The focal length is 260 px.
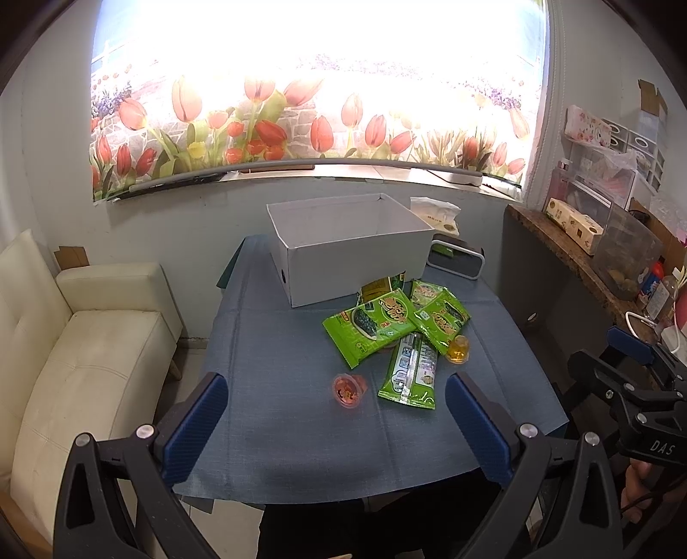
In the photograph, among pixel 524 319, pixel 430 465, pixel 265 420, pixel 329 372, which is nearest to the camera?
pixel 430 465

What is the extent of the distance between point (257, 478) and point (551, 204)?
1099 millimetres

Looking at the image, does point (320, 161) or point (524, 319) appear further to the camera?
point (524, 319)

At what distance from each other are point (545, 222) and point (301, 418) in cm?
90.9

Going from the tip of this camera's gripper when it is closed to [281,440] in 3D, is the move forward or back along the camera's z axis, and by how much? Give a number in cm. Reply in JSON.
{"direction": "forward", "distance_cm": 15.5}

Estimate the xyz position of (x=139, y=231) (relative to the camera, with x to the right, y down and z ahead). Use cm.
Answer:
(-67.3, -22.7, 68.5)

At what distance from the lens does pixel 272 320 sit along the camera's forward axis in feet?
1.43

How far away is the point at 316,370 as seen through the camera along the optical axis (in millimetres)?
368

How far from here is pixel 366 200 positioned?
0.60m

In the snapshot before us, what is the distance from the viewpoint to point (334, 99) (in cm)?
52.1

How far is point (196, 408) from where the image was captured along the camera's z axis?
0.08 m

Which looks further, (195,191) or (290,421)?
(195,191)

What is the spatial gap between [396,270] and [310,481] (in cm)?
39.3

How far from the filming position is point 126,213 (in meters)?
0.63

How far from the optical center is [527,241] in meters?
0.86

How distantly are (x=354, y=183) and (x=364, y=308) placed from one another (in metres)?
0.46

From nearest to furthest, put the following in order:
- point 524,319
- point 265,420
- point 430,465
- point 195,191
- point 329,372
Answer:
point 430,465, point 265,420, point 329,372, point 195,191, point 524,319

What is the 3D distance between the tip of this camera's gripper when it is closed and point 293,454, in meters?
0.21

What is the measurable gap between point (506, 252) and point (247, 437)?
104.4cm

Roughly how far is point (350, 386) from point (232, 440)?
0.17 metres

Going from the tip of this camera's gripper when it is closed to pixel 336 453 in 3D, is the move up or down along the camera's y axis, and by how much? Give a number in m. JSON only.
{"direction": "down", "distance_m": 0.150}

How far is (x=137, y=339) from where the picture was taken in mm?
680

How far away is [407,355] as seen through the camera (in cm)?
37.7

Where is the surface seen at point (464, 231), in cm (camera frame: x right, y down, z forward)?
(43.2, -22.8, 81.7)

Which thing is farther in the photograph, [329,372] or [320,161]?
[320,161]

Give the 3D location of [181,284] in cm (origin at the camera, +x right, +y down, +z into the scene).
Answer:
(-57.9, -5.3, 84.6)

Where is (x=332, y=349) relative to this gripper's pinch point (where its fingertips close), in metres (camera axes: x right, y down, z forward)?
(-0.009, 0.043, 0.270)
